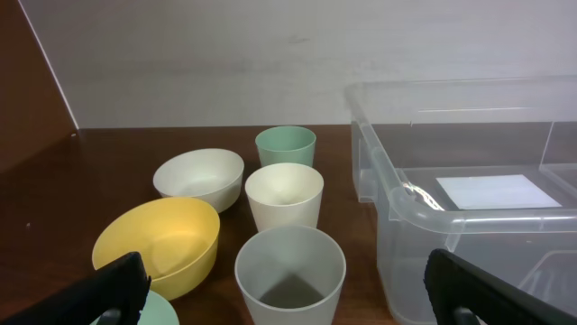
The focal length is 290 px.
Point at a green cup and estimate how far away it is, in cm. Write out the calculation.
Location: (285, 143)
Endpoints: (257, 146), (314, 146)
Size in the image = 314 - 257 = 57 px
True size ~ 7.6 cm
Depth = focal length * true size / size in the image = 290 * 7.6 / 57 = 38.7 cm
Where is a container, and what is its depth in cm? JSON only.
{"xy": [473, 130], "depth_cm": 41.1}
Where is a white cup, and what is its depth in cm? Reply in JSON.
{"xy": [283, 186], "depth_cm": 33.1}
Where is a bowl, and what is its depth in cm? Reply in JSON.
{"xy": [167, 229], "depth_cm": 34.2}
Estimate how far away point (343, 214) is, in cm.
37.6
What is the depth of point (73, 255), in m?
0.338
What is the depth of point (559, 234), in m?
0.172
